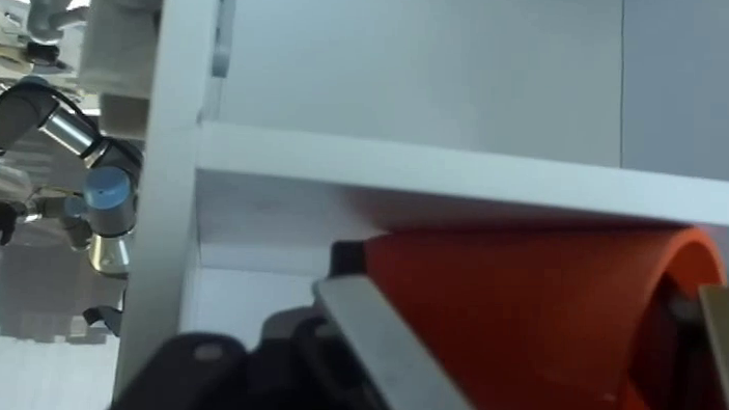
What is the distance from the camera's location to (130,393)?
0.101 meters

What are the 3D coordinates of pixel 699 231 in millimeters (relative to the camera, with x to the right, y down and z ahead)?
(70, 6, 161)

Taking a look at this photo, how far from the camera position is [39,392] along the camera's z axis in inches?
163.28

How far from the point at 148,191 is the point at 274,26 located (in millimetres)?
329

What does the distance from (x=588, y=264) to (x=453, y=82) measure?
0.312 meters

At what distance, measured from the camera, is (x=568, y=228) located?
165 millimetres

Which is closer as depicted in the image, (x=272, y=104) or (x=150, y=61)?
(x=150, y=61)

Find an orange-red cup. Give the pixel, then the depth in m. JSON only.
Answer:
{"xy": [553, 363], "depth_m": 0.150}

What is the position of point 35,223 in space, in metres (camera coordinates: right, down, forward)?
(-0.996, 0.056, 2.283)

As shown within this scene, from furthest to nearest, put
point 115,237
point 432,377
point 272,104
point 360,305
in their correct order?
1. point 115,237
2. point 272,104
3. point 360,305
4. point 432,377

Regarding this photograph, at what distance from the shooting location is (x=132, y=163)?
1.794 m

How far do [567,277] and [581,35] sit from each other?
0.351 metres

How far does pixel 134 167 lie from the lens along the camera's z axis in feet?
5.885

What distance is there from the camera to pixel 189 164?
131mm

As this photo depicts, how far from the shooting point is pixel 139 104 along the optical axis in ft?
0.610

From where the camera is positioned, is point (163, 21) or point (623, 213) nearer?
point (163, 21)

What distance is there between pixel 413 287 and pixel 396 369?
6.5 centimetres

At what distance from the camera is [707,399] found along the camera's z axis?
0.406 ft
